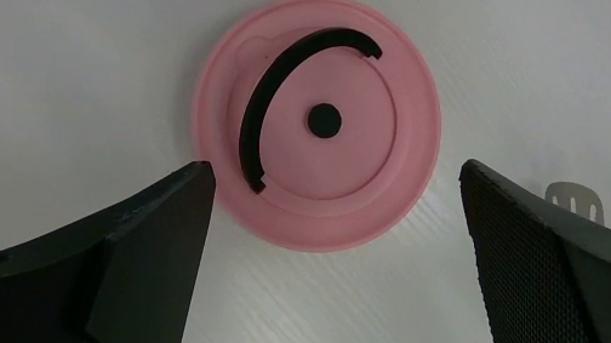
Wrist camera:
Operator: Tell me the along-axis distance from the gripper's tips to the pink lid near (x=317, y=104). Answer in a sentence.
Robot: Along the gripper's pointing direction, the pink lid near (x=317, y=104) lies ahead of the fingertips by 66 mm.
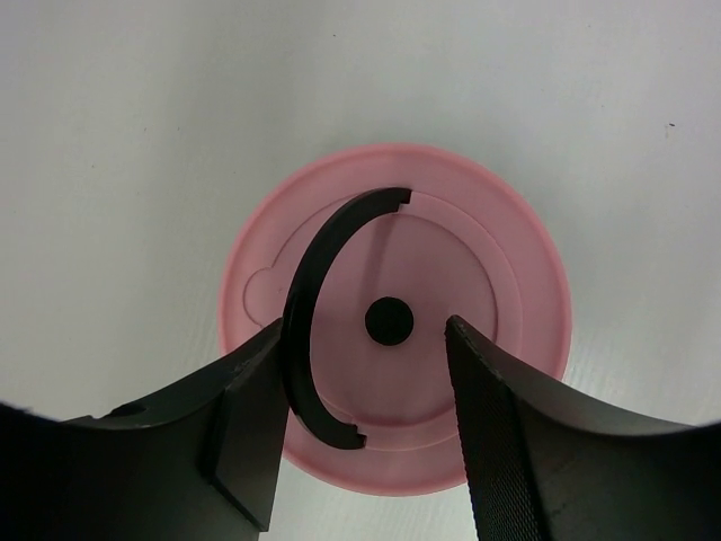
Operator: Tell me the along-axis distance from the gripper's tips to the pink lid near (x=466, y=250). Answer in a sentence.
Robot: Along the gripper's pointing direction, the pink lid near (x=466, y=250) lies ahead of the fingertips by 29 mm.
